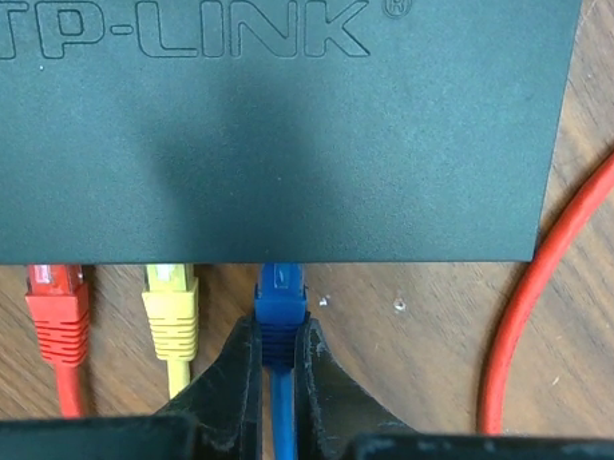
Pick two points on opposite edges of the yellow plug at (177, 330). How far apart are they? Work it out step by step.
True size ≈ 1.2 cm
Opposite edges: (151, 330), (197, 330)
Size in pixels = 197 − 151 = 46 px
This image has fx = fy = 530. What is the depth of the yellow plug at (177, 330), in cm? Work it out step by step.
Depth = focal length × true size ÷ size in pixels = 530 × 1.2 ÷ 46 = 13.8 cm
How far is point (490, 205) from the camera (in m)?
0.11
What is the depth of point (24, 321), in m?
0.15
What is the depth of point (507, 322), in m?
0.15
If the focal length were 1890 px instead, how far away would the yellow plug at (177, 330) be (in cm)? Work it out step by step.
Depth = focal length × true size ÷ size in pixels = 1890 × 1.2 ÷ 46 = 49.3 cm
